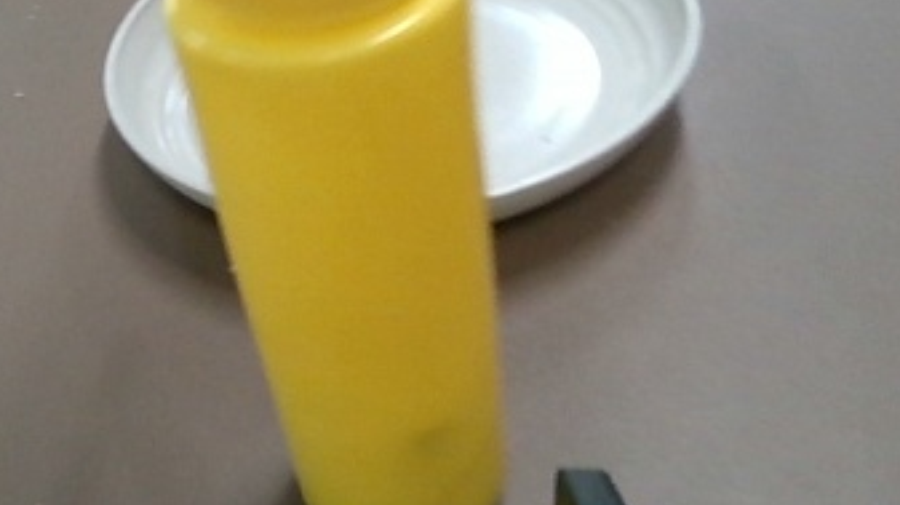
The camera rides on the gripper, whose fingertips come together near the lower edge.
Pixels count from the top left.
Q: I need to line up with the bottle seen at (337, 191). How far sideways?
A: Right: 1.2 centimeters
